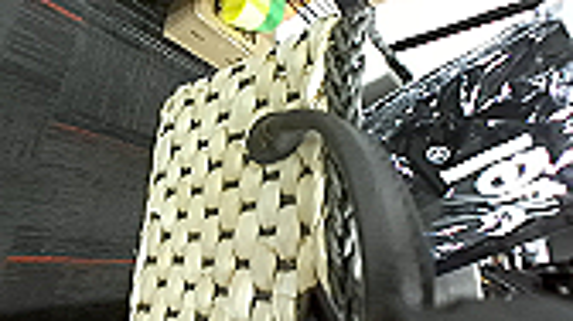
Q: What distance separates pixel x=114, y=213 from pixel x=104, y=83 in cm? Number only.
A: 37.2
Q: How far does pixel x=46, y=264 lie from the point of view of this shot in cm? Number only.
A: 72.7
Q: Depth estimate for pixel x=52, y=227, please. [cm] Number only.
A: 74.4
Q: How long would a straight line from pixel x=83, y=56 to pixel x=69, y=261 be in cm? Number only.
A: 54.7
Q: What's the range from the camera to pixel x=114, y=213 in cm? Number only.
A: 86.3
